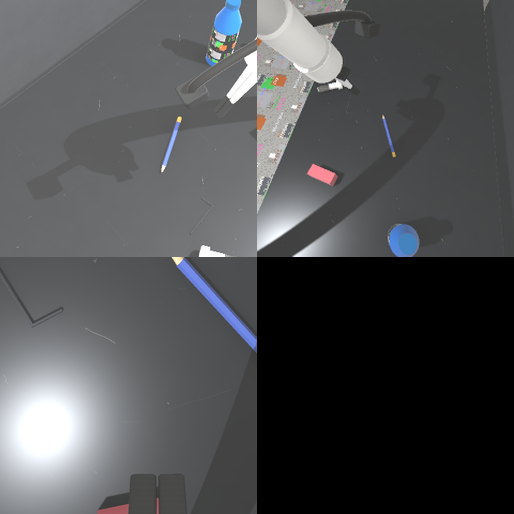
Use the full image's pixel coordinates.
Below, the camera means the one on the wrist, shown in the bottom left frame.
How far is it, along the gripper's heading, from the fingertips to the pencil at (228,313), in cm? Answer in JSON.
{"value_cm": 18.2}
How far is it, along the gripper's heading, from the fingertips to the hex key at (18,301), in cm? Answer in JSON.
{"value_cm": 17.6}
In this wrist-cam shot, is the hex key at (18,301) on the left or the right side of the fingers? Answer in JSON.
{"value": "left"}
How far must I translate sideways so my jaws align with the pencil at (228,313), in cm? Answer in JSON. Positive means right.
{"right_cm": 5.7}
